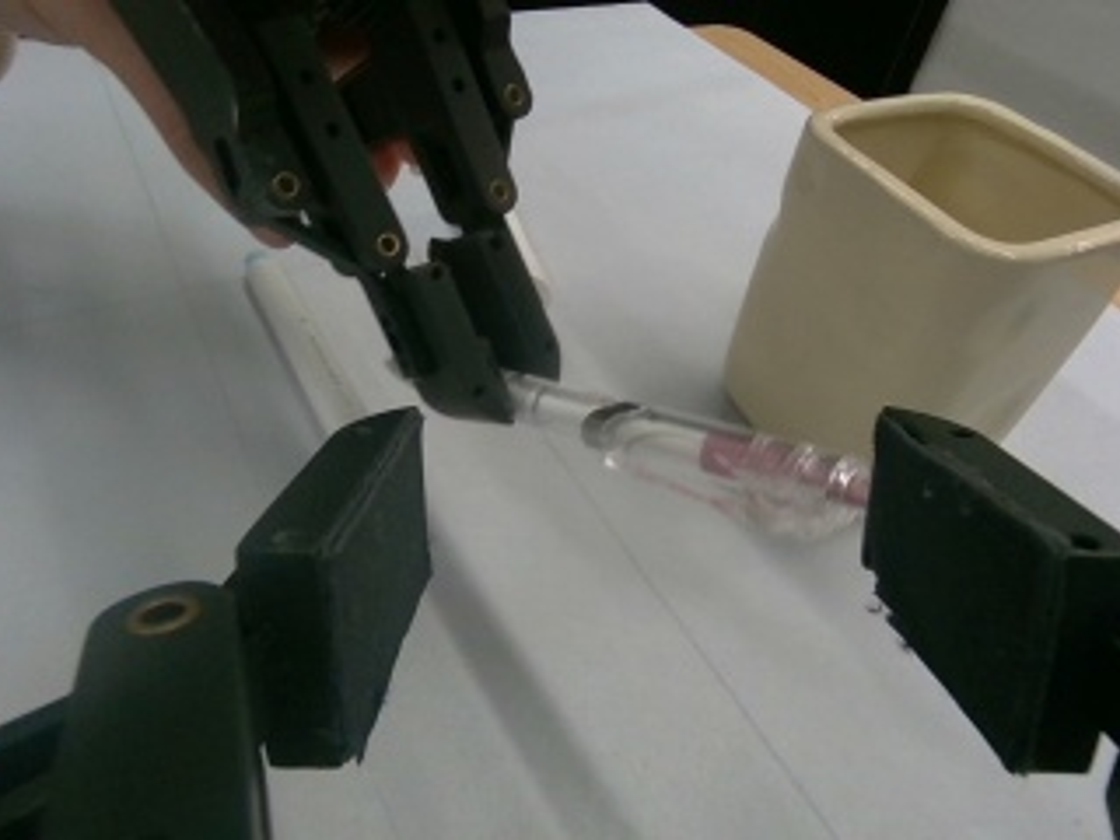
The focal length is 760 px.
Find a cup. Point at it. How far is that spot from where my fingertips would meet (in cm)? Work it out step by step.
Where the fingertips would meet: pixel (640, 463), depth ≈ 11.2 cm
Cup: pixel (960, 236), depth ≈ 17.9 cm
Forward = object depth - fingertip depth = 17.9 - 11.2 = 6.7 cm
Right of the fingertips ≈ 8.1 cm
Down from the fingertips ≈ -5.0 cm
Total distance = √(forward² + right² + down²) = √(6.7² + 8.1² + (-5.0)²) = 11.6 cm
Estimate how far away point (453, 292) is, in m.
0.160
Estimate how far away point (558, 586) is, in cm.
22.4
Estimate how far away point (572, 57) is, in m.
0.498
